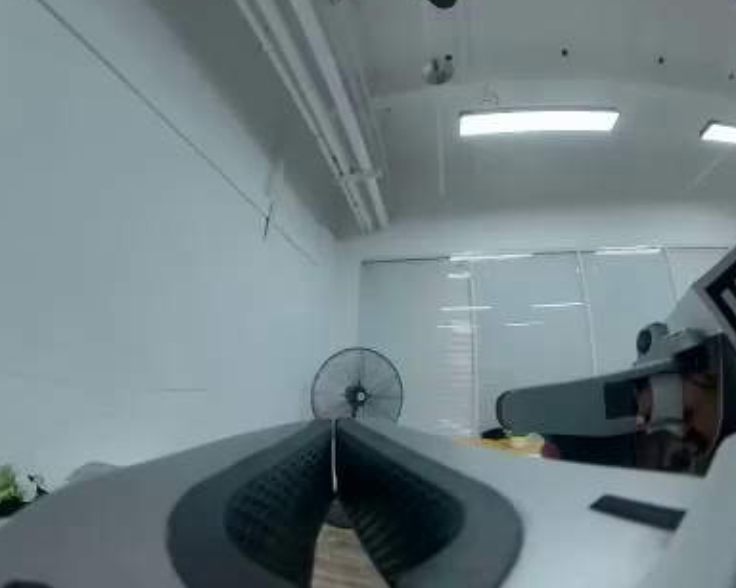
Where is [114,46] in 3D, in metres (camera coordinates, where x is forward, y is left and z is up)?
(0.612, 0.909, 0.921)

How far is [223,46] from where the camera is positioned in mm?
1216

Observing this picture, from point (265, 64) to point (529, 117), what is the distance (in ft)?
6.235

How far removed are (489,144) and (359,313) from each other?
240.4cm

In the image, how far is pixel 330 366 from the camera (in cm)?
236.8

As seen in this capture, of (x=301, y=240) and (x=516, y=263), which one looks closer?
(x=301, y=240)

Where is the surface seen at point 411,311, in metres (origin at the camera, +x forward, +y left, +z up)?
(2.757, -0.411, -0.165)

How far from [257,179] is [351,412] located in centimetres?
187.8

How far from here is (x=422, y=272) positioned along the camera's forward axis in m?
2.834

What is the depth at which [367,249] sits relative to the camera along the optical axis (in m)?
2.997

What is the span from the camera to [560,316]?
2.456 meters

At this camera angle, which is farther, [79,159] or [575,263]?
[575,263]

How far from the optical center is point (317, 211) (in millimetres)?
2606

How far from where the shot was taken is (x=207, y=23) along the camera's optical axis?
1.066 meters

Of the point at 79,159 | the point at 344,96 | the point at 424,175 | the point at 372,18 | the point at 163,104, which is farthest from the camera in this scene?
the point at 424,175

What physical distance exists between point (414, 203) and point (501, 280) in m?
1.193

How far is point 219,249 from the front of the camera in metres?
1.319

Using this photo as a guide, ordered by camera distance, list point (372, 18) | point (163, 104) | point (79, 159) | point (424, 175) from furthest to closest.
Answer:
point (424, 175) > point (372, 18) > point (163, 104) > point (79, 159)

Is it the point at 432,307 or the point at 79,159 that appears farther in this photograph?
the point at 432,307

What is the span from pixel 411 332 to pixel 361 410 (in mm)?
860

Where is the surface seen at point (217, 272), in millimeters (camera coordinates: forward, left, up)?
(1309, 741, 102)

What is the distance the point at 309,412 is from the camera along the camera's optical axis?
230.0cm

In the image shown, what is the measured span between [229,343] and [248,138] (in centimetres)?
122.8
